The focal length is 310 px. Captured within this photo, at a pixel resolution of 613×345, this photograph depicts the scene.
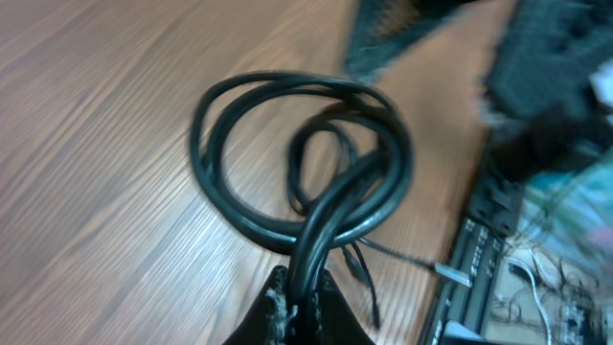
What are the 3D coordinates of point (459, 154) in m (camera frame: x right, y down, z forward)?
(0.222, -0.027, 0.454)

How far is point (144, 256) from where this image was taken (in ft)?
1.05

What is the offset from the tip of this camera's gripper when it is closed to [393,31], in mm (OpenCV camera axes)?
(46, -108, 68)

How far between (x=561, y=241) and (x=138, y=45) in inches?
60.62

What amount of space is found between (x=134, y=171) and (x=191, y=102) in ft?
0.37

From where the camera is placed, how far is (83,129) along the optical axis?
1.186 feet

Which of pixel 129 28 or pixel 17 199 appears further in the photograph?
pixel 129 28

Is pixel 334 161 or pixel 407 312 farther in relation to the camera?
pixel 334 161

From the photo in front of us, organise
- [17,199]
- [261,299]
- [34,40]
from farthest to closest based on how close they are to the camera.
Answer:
[34,40] > [17,199] > [261,299]

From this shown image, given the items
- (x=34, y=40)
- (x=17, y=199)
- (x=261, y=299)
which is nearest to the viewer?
(x=261, y=299)

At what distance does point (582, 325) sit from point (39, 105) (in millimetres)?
1709

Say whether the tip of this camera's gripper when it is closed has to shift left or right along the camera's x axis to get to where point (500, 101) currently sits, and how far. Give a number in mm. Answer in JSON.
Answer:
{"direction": "right", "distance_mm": 47}

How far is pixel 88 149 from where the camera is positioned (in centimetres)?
35.3

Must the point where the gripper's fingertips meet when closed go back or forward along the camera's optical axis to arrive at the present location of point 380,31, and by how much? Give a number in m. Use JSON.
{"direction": "forward", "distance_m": 0.066}

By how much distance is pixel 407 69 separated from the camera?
504 millimetres

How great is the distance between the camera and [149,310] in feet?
0.99

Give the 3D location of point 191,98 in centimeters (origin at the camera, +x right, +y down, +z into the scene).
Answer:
(-15.2, -9.8, 40.6)

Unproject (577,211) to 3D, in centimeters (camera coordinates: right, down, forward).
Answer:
(94.4, 13.4, 107.8)

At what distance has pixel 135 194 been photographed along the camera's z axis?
1.127 ft

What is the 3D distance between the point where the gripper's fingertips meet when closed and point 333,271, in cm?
27.1

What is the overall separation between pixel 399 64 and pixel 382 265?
1.059 feet

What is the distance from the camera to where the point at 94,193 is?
13.21 inches

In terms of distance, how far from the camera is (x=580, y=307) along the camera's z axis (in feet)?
3.97

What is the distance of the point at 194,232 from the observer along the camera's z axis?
340mm

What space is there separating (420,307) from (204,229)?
0.26m

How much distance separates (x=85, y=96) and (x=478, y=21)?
2.188 ft
